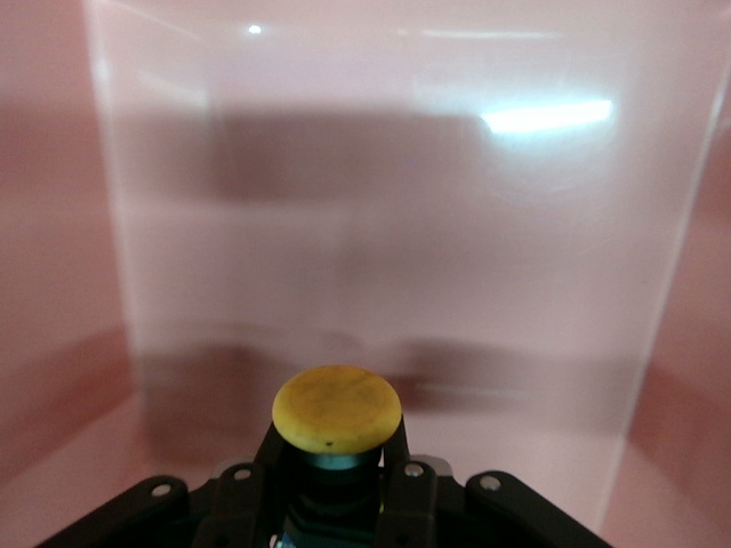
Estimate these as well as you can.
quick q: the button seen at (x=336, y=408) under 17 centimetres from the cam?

Yes

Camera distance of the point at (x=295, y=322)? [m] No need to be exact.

Approximately 0.19 metres.

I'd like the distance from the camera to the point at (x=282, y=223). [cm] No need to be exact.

Maybe 17 centimetres.

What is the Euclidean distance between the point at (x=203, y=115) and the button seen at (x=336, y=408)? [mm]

Roughly 117 millimetres in a straight line.

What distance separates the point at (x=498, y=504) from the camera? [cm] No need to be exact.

It's roughly 10 centimetres from the lens.

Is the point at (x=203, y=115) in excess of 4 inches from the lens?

Yes

